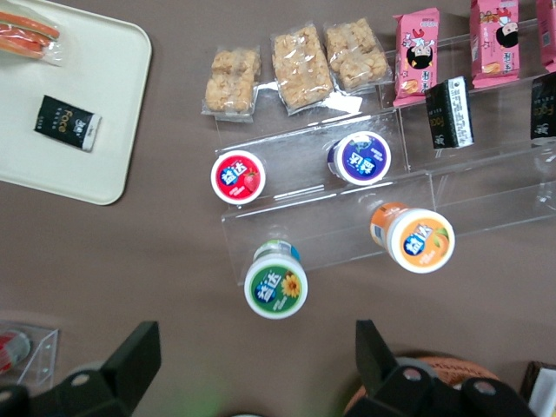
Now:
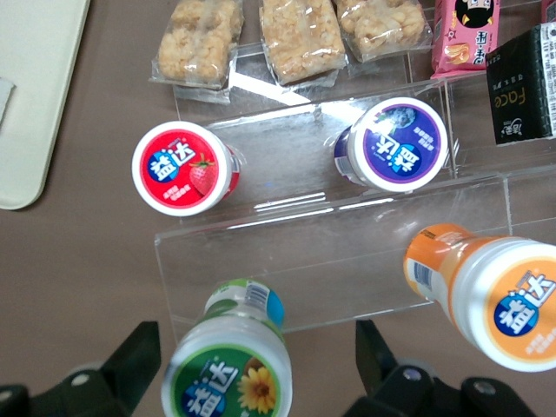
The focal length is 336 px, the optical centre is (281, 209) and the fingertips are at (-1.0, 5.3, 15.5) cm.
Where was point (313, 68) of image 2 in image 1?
[311, 99]
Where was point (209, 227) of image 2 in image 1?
[254, 209]
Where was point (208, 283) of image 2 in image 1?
[254, 244]
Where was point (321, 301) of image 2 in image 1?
[321, 252]
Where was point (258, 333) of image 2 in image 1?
[289, 260]
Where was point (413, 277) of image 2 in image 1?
[375, 234]
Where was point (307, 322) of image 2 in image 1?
[314, 265]
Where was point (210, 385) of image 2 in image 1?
[268, 284]
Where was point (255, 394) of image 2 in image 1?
[290, 288]
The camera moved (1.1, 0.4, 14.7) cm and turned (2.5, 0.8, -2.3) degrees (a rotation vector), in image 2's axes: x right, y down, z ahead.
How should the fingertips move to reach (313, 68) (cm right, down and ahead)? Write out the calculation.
Match in image 1: (311, 99)
Lens distortion: small
Without the rotation = (311, 99) rotated by (-2.5, -0.8, 2.3) degrees = (310, 116)
Parallax in y = 116 - 68 = 48 px
Pixels from centre = 116 - 209 = -93 px
Depth = (focal length × move down - pixels from centre × move ahead) / parallax = (336 × 0.4 - (-93) × 14.7) / 48 = (134.4 - (-1367.1)) / 48 = 1501.5 / 48 = 31.3 cm
Right of the camera = (x - centre x) × depth / focal length = (313 - 281) × 31.3 / 336 = 3.0 cm
Down from the camera = (y - centre y) × depth / focal length = (68 - 209) × 31.3 / 336 = -13.1 cm
From the fingertips = (right, down, depth) - fingertips = (3.0, -13.1, 31.3) - (-1.0, 5.3, 15.5) = (4.0, -18.4, 15.8) cm
Between the fingers? no
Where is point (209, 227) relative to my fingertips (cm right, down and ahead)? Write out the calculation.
Match in image 1: (254, 209)
Lens distortion: small
Without the rotation = (254, 209) rotated by (-2.5, -0.8, 2.3) degrees = (249, 222)
Parallax in x = 249 - 209 = 40 px
Pixels from centre = 249 - 281 = -32 px
Depth = (focal length × move right - pixels from centre × move ahead) / parallax = (336 × 1.1 - (-32) × 14.7) / 40 = (369.6 - (-470.4)) / 40 = 840 / 40 = 21.0 cm
Right of the camera = (x - centre x) × depth / focal length = (209 - 281) × 21.0 / 336 = -4.5 cm
Down from the camera = (y - centre y) × depth / focal length = (227 - 209) × 21.0 / 336 = 1.1 cm
From the fingertips = (right, down, depth) - fingertips = (-4.5, 1.1, 21.0) - (-1.0, 5.3, 15.5) = (-3.5, -4.2, 5.5) cm
Between the fingers? no
